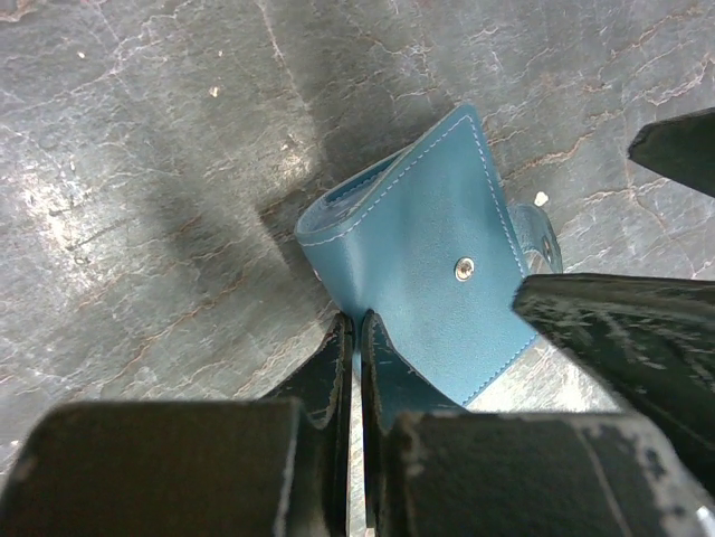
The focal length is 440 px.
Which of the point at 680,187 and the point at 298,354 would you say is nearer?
the point at 298,354

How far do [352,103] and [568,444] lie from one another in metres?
0.135

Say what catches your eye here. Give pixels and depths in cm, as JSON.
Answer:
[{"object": "card holder", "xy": [436, 280], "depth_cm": 14.9}]

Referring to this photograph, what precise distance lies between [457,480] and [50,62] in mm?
139

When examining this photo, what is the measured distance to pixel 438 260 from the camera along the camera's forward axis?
147 millimetres

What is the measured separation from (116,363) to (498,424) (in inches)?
5.48

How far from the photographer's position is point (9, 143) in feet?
0.375

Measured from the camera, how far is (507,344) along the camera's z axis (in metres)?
0.174

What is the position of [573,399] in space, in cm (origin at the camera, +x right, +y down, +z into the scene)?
(11.2, 7.0, 23.3)

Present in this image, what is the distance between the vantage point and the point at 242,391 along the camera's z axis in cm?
15.8

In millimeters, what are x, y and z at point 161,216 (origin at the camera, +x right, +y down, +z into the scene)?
(-62, -16, 133)

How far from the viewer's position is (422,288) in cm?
14.8

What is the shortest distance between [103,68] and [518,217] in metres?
0.146

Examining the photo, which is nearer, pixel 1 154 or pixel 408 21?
pixel 1 154

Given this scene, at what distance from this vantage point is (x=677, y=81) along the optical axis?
202mm

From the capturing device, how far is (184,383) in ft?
0.488

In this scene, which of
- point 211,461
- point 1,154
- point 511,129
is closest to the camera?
point 211,461

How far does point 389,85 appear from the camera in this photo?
0.491ft
